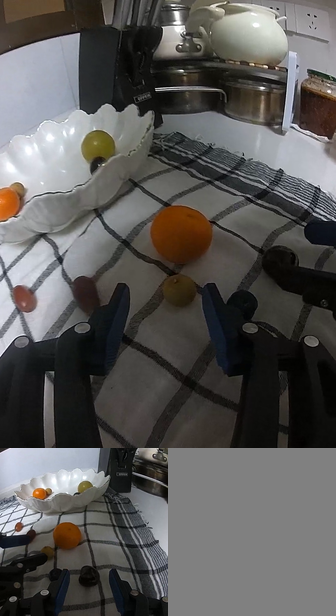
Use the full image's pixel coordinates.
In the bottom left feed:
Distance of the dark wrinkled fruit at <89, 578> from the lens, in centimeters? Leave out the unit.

12.9

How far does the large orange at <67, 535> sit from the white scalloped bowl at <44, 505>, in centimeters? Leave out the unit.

9.8

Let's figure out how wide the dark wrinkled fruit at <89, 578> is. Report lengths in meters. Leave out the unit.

0.025

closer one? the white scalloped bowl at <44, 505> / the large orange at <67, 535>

large orange

